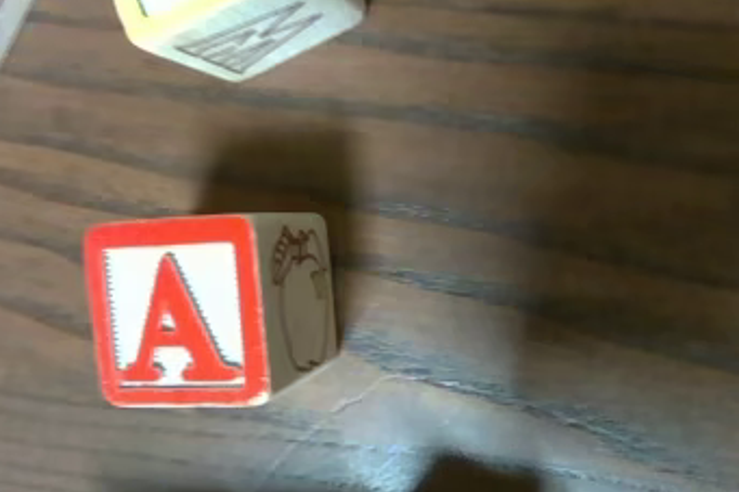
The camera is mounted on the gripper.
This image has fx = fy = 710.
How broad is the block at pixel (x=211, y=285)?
roughly 0.040 metres
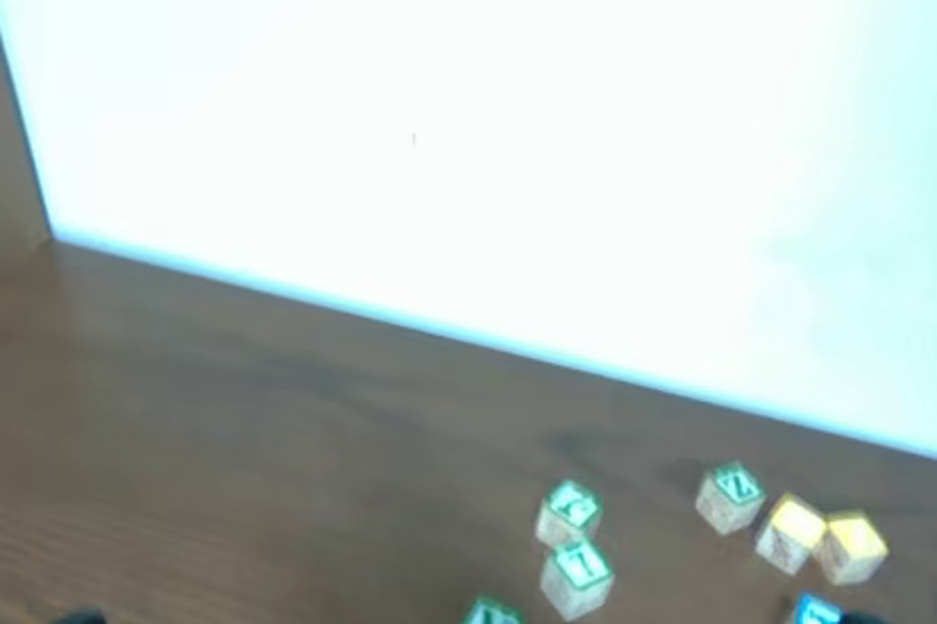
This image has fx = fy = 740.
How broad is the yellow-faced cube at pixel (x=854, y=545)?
roughly 0.043 metres
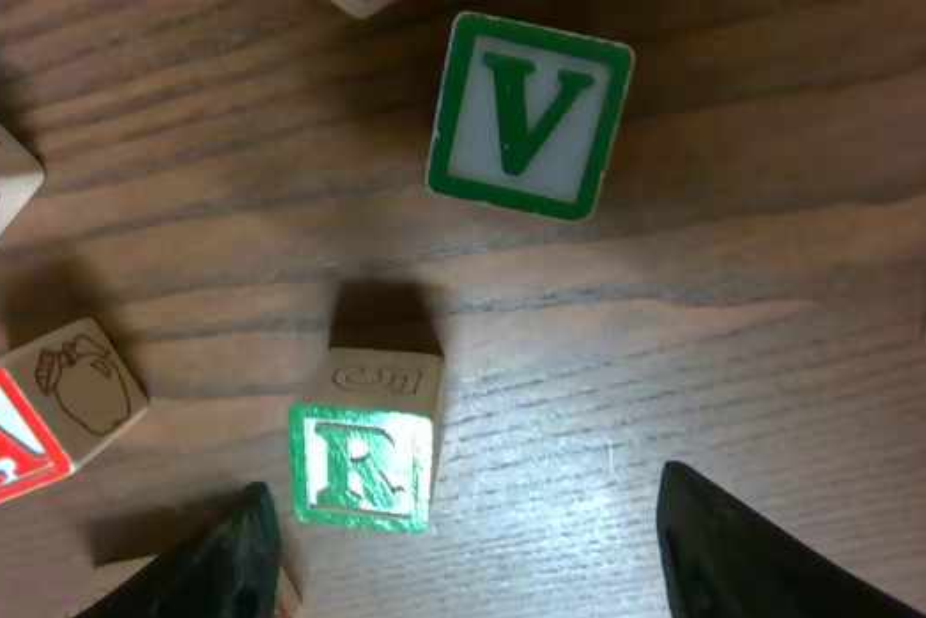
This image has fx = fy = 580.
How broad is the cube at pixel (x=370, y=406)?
roughly 0.029 metres
